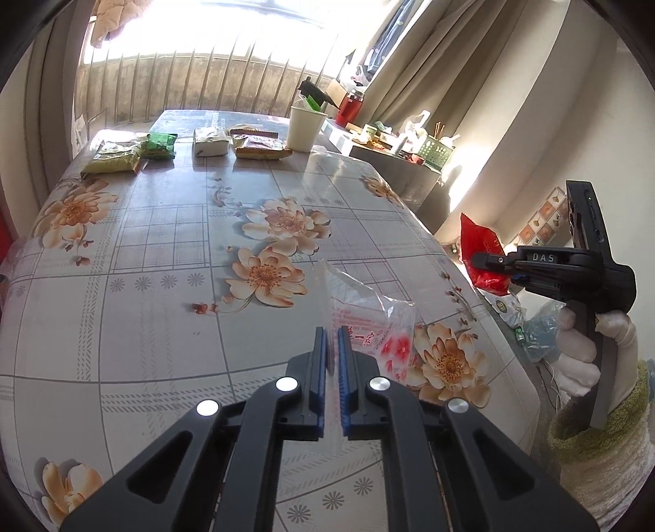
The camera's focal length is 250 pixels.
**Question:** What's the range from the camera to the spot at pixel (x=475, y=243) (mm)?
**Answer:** Depth: 201 millimetres.

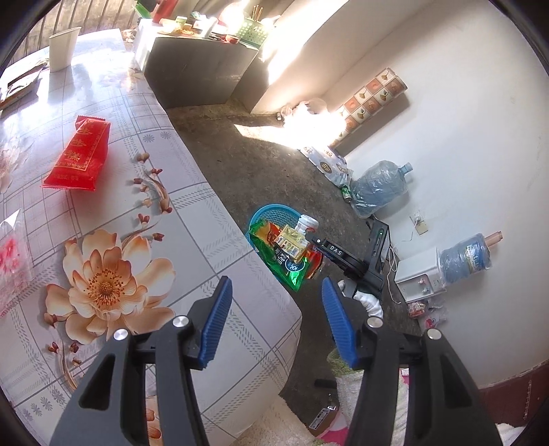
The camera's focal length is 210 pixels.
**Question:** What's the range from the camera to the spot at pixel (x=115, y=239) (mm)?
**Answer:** Depth: 154 millimetres.

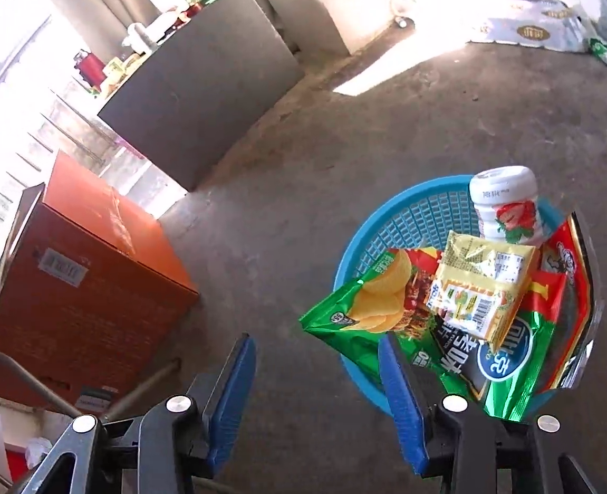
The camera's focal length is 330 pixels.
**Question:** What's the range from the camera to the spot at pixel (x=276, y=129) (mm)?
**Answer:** Depth: 913 millimetres.

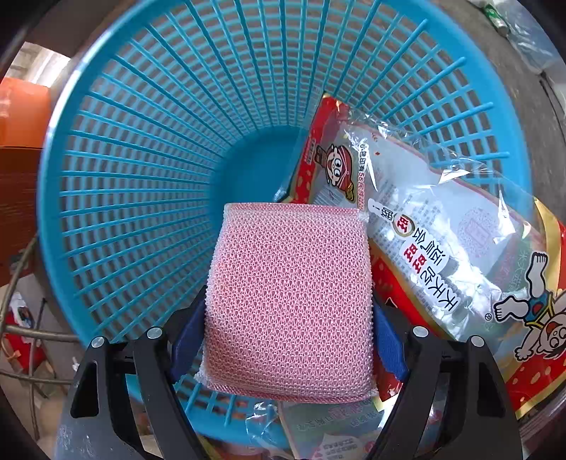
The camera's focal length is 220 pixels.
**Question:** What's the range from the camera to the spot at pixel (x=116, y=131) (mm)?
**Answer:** Depth: 98 millimetres.

